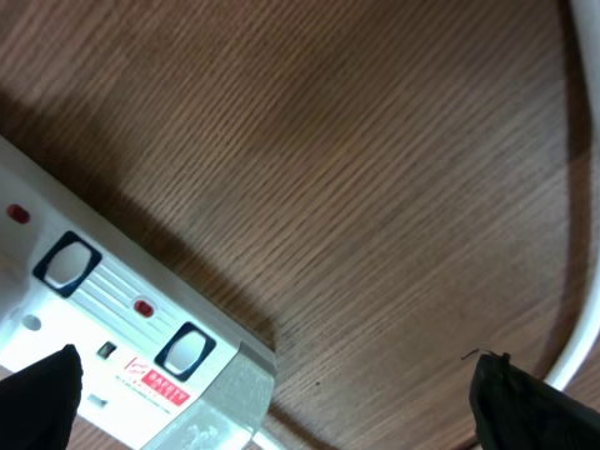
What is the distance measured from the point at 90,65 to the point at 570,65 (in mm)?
168

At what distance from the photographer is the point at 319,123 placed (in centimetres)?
14.8

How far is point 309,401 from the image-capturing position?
0.19 meters

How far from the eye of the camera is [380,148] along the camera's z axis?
0.500 ft

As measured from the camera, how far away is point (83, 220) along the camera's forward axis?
143 millimetres

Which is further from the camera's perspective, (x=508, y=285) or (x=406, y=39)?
(x=508, y=285)

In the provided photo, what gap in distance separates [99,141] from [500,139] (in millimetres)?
149

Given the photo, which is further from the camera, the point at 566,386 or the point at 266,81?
the point at 566,386

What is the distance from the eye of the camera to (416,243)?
0.547 feet

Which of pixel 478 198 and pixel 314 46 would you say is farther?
pixel 478 198

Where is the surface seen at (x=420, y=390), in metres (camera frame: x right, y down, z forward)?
(0.056, 0.078, 0.193)

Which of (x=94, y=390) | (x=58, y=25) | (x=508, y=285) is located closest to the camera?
(x=58, y=25)

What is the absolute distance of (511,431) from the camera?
83 millimetres

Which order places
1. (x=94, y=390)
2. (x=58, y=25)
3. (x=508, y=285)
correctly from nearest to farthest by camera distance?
(x=58, y=25) → (x=94, y=390) → (x=508, y=285)

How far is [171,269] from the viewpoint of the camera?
6.51 inches

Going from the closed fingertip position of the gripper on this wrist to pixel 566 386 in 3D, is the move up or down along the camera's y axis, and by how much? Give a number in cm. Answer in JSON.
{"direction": "down", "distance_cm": 4.0}

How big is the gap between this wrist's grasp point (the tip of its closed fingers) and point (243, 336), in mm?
77

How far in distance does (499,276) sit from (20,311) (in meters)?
0.19

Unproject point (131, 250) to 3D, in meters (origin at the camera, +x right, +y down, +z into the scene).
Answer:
(-0.065, 0.010, 0.152)

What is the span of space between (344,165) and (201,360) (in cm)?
9.3

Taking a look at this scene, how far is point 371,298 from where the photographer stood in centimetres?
17.5

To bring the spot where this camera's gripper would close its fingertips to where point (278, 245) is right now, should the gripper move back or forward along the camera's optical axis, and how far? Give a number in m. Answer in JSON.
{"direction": "forward", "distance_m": 0.069}

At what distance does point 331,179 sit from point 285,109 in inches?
1.23

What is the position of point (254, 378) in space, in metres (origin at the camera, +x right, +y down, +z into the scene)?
(-0.019, 0.062, 0.163)

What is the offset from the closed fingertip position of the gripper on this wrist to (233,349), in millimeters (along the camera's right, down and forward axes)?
(-21, 15, 65)

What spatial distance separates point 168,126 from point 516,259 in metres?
0.15

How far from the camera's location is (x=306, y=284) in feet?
0.56
